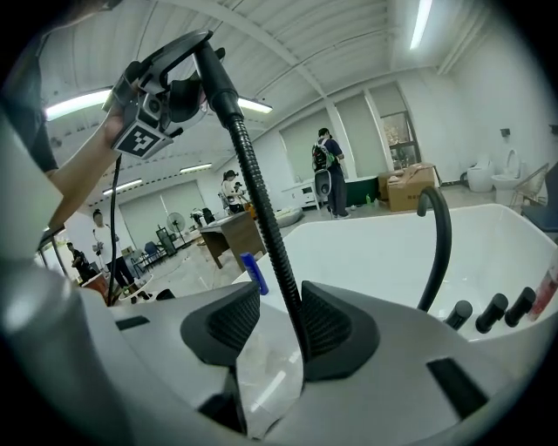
Measured from the camera, the spot at (309,109) is 2.77 m away.
Measured from the camera, the spot at (357,138) is 2.60 m away.
Measured from the camera, the spot at (190,232) is 4.71 m away.
Measured from the camera, the spot at (286,141) is 3.53 m away.
Measured from the camera, the spot at (330,117) is 2.65 m away.
Measured from the camera, the spot at (165,267) is 2.85 m away.
